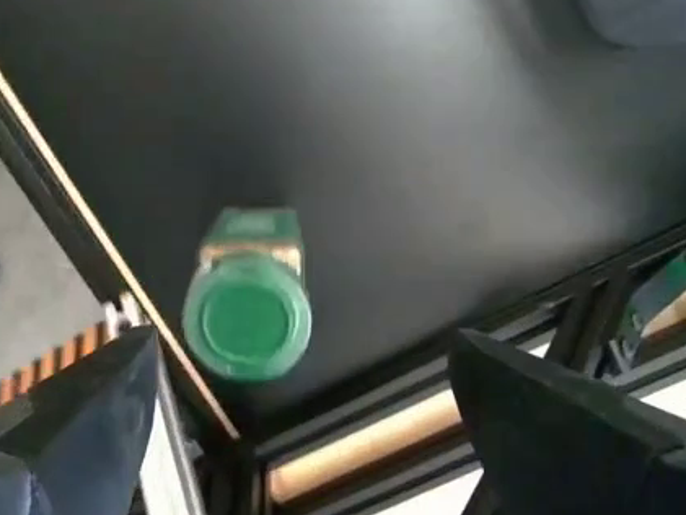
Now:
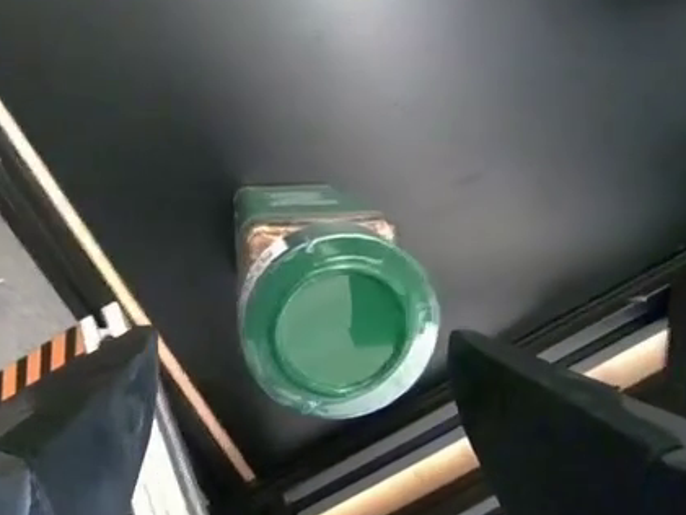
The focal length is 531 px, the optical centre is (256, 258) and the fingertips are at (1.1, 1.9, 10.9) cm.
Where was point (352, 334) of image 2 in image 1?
[252, 326]
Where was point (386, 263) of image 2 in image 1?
[276, 282]
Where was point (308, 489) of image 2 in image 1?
[278, 445]
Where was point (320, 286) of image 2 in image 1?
[227, 296]
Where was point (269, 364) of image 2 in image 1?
[199, 344]
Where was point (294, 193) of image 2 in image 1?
[256, 217]
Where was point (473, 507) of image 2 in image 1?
[426, 462]
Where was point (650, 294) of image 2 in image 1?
[557, 301]
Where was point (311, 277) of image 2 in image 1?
[221, 290]
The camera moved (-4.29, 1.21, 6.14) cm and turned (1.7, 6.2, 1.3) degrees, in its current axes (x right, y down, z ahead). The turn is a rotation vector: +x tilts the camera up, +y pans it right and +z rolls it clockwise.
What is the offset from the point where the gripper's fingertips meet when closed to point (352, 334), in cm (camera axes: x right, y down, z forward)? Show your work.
In image 1: (252, 326)
Lens distortion: small
Without the rotation = (252, 326) rotated by (-1.7, -6.2, -1.3) degrees = (196, 343)
Disparity in x = 196 − 352 = -156 px
Pixels from centre = 196 − 256 = -60 px
Depth = (focal length × move right − pixels from centre × move ahead) ÷ disparity = (531 × (-4.29) − (-60) × 6.14) ÷ (-156) = (-2277.99 − (-368.4)) ÷ (-156) = -1909.59 ÷ (-156) = 12.2 cm
Right of the camera = (x − centre x) × depth ÷ focal length = (352 − 256) × 12.2 ÷ 531 = 2.2 cm
Down from the camera = (y − centre y) × depth ÷ focal length = (334 − 258) × 12.2 ÷ 531 = 1.7 cm
From the fingertips = (right, down, depth) − fingertips = (2.2, 1.7, 12.2) − (1.1, 1.9, 10.9) = (1.1, -0.2, 1.3) cm
Between the fingers? maybe
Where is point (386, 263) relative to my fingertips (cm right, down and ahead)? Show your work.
In image 1: (276, 282)
Lens distortion: small
Without the rotation = (276, 282) rotated by (-1.7, -6.2, -1.3) degrees = (219, 298)
Disparity in x = 219 − 386 = -167 px
Pixels from centre = 219 − 256 = -37 px
Depth = (focal length × move right − pixels from centre × move ahead) ÷ disparity = (531 × (-4.29) − (-37) × 6.14) ÷ (-167) = (-2277.99 − (-227.18)) ÷ (-167) = -2050.81 ÷ (-167) = 12.3 cm
Right of the camera = (x − centre x) × depth ÷ focal length = (386 − 256) × 12.3 ÷ 531 = 3.0 cm
Down from the camera = (y − centre y) × depth ÷ focal length = (263 − 258) × 12.3 ÷ 531 = 0.1 cm
From the fingertips = (right, down, depth) − fingertips = (3.0, 0.1, 12.3) − (1.1, 1.9, 10.9) = (1.9, -1.8, 1.4) cm
Between the fingers? no
